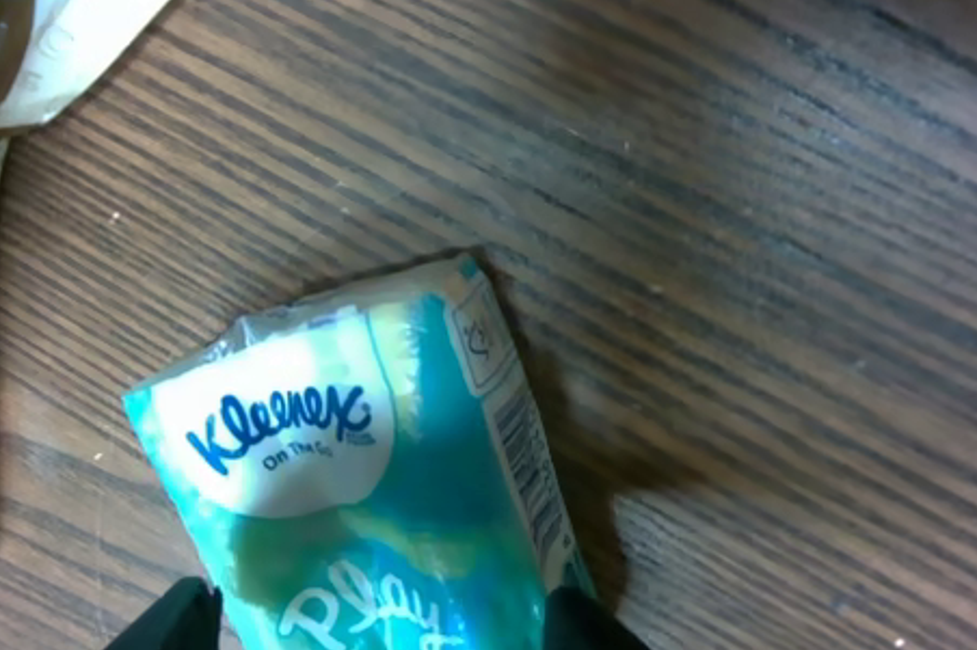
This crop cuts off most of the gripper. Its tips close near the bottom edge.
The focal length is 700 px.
What side-to-side motion aligns the claw with the teal plastic Kleenex tissue pack?
=> Left by 7 mm
Determine the axial distance between the fingertips and the teal plastic Kleenex tissue pack.
=> 8 mm
